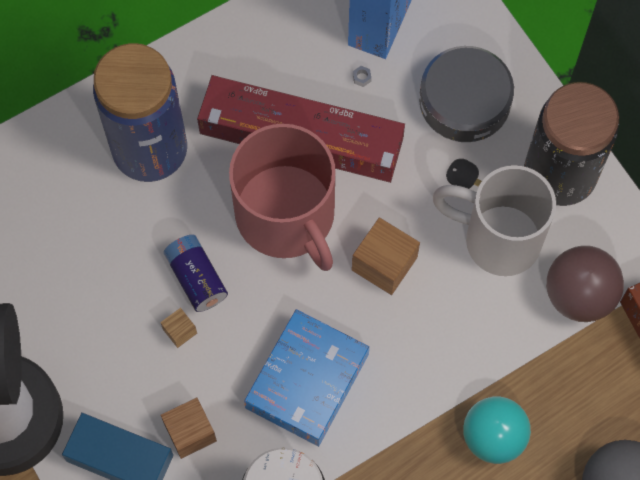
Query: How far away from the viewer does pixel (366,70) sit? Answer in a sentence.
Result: That's 1.51 meters.
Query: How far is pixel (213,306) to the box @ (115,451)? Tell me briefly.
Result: Close to 0.16 meters.
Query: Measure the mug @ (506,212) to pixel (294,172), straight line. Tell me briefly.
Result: Somewhere around 0.20 meters.
